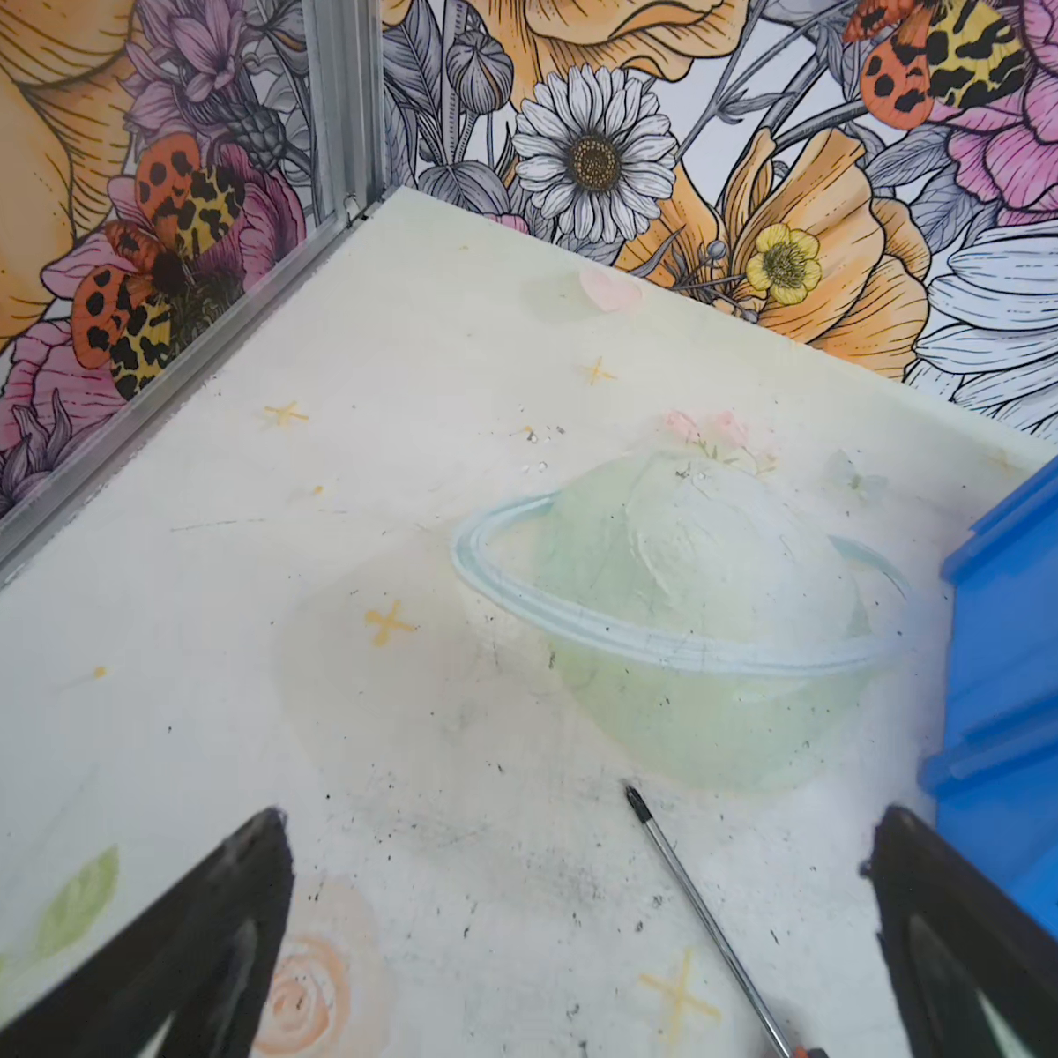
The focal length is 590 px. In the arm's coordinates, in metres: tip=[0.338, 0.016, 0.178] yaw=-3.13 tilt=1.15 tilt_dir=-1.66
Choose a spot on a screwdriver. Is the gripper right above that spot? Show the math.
Screwdriver: at (644, 813)
Going straight down, the gripper lands at: (482, 948)
Offset right in the image ≈ 0.065 m
Offset up in the image ≈ 0.046 m
Image right, in the arm's axes = (cos(yaw), sin(yaw)) = (cos(-3.13), sin(-3.13)) = (-1.000, -0.012)
Image up, in the arm's axes = (-sin(yaw), cos(yaw)) = (0.012, -1.000)
Move = offset right × image right + offset up × image up = 0.065 × (-1.000, -0.012) + 0.046 × (0.012, -1.000) = (-0.064, -0.047) m
New position = tip + move = (0.338, 0.016) + (-0.064, -0.047) = (0.274, -0.031) m
Length of the move = √((-0.064)² + (-0.047)²) = 0.079 m
Lined up (within 0.02 m)? 0.079 ≥ 0.02, so no
